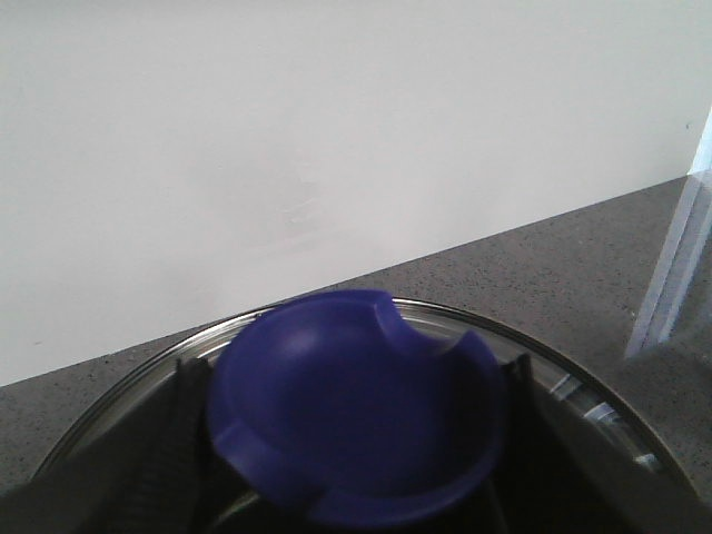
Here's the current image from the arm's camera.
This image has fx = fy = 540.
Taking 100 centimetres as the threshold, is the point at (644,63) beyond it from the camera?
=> No.
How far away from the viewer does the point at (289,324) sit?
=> 12.0 centimetres.
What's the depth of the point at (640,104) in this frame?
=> 54.8 centimetres.
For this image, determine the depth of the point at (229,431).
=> 9.2 centimetres.
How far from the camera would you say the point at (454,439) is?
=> 10.0 centimetres.
